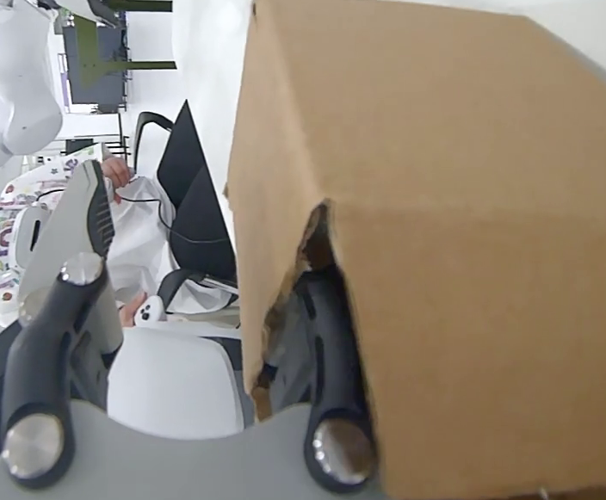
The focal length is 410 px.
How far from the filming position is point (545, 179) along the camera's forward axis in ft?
0.253

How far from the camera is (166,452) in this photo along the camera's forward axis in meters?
0.062

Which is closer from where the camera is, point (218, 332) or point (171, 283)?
point (218, 332)

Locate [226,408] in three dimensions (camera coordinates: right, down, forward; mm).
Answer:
(-100, 202, 574)

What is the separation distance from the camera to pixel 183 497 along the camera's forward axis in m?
0.059

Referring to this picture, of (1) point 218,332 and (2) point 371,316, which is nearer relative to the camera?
(2) point 371,316

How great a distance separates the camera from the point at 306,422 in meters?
0.071

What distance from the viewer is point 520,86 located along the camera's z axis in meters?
0.095

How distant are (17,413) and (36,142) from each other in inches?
23.73

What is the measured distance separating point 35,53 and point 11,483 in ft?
1.735

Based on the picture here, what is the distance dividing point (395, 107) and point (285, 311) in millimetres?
46

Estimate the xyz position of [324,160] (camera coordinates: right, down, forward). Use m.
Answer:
(0.004, -0.016, 0.071)

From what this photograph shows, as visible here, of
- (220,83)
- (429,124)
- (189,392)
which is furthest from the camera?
(189,392)

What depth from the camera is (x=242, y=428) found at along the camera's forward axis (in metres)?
0.576

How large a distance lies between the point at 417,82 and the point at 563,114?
1.17 inches

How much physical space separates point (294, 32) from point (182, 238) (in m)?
0.764

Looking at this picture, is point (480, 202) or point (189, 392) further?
point (189, 392)

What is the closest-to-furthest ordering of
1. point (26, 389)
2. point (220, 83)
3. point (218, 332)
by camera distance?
point (26, 389) < point (220, 83) < point (218, 332)

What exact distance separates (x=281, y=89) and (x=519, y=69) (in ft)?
0.190

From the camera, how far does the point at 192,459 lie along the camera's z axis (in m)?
0.063

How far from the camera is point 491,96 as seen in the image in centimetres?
9.1

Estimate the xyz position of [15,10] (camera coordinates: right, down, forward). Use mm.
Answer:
(-288, -239, 326)

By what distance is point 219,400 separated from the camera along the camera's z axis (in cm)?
57.3
